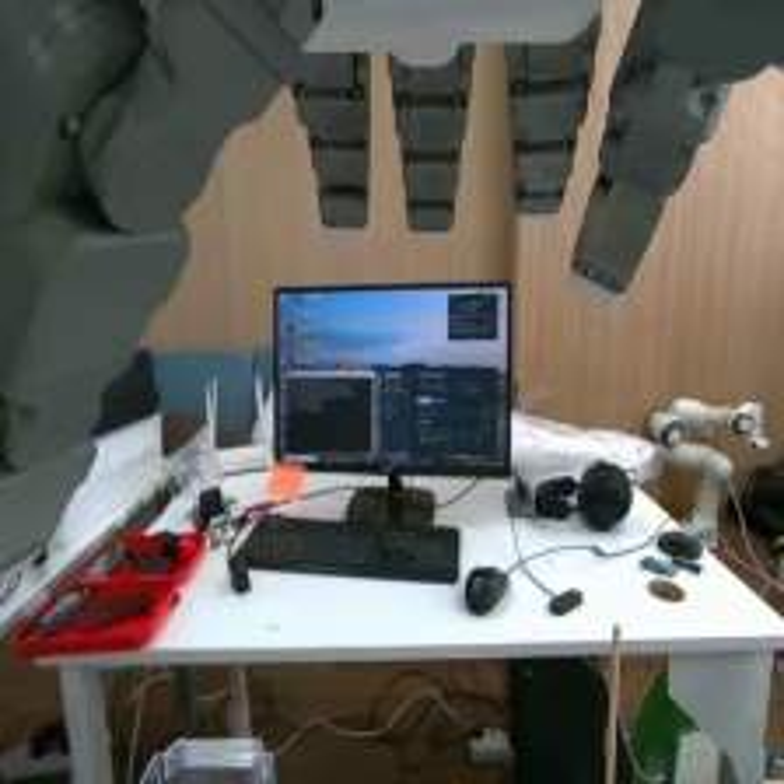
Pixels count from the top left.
Left/right direction to push the keyboard at [306, 544] to the mouse at [484, 586]: right.
In image terms, the vertical direction the mouse at [484, 586] must move to reach the monitor at [397, 383] is up.
In camera directions, the monitor at [397, 383] must be moved to the keyboard at [306, 544] by 0.19 m left, 0.25 m down and 0.11 m back.
